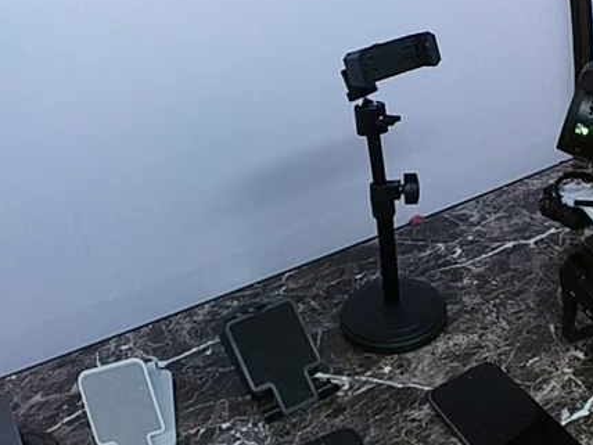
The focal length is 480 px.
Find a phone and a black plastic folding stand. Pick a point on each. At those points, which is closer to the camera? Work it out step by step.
Phone: at (500, 424), depth ~ 33.1 cm
Black plastic folding stand: at (268, 341), depth ~ 41.2 cm
Comparison: 33.1 < 41.2
Closer: phone
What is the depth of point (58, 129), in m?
0.478
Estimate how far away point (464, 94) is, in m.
0.653
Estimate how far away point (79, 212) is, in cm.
52.0
